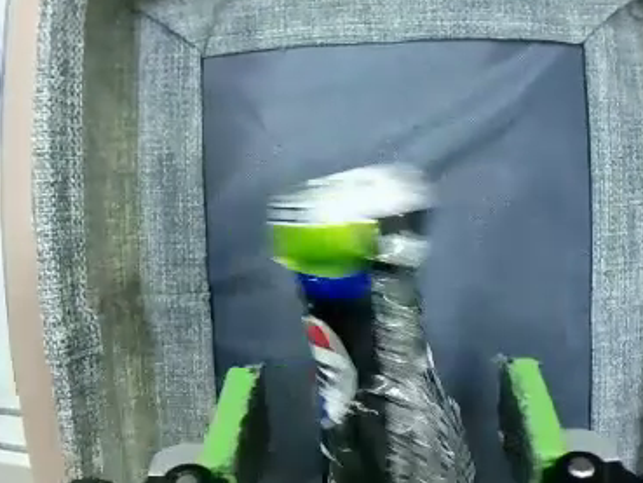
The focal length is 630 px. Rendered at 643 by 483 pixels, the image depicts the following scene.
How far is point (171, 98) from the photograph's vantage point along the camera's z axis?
0.252 metres

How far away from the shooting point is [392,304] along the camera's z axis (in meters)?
0.195

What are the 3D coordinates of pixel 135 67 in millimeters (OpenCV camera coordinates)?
(-79, -72, 248)

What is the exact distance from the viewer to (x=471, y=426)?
25.3 cm

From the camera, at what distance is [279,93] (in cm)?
25.1

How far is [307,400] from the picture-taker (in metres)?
0.260

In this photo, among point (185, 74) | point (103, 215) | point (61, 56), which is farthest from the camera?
point (185, 74)

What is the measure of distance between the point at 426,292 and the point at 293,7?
0.127 m

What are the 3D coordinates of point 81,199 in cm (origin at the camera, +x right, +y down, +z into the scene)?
(-7.9, -1.3, 19.7)

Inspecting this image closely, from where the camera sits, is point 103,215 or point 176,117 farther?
point 176,117

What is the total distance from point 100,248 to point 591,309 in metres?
0.194

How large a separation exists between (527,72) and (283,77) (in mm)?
99

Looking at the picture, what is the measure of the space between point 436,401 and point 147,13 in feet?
0.620

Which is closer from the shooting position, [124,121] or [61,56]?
[61,56]

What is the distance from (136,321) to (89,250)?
55 mm

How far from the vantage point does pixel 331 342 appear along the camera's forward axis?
20.1cm

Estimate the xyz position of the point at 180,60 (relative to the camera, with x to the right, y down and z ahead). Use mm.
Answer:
(-60, -75, 251)

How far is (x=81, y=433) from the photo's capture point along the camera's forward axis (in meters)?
0.191

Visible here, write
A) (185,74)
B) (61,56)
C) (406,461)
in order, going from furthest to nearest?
(185,74) > (406,461) > (61,56)

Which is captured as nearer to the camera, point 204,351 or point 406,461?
point 406,461

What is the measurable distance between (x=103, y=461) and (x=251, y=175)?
0.125 metres

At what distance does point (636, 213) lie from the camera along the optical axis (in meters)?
0.233

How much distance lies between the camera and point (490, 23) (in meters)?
0.237
